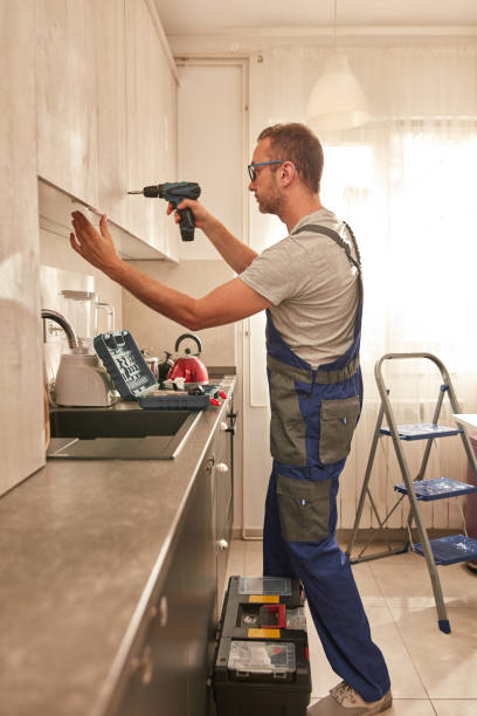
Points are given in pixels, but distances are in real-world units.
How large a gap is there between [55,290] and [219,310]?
0.86 m

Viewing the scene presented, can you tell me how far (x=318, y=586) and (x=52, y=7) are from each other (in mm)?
1677

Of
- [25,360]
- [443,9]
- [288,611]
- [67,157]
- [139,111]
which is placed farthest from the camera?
[443,9]

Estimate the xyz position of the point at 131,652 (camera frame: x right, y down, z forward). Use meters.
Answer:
(-0.11, 0.30, 0.62)

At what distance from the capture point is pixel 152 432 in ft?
6.68

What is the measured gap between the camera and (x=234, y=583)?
207 centimetres

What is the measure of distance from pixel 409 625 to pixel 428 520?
1083 millimetres

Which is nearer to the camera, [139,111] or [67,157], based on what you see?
[67,157]

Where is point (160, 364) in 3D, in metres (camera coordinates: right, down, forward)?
(-0.38, 0.03, 2.98)

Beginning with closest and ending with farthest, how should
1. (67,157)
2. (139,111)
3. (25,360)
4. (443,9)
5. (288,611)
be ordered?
(25,360), (67,157), (288,611), (139,111), (443,9)

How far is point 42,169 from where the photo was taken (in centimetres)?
124

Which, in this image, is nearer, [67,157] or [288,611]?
[67,157]

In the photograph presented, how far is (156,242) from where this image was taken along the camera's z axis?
8.79 ft

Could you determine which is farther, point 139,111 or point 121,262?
point 139,111

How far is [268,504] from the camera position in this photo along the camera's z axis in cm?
209

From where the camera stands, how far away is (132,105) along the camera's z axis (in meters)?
2.17

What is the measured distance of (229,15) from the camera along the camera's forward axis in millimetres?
3240

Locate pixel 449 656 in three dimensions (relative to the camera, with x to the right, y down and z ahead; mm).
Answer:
(810, 1146, 2344)

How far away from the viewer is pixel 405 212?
3.41 meters

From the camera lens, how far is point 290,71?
3.37m

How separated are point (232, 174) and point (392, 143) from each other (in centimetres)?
91

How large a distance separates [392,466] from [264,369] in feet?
3.02

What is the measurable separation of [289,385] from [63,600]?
1229 mm
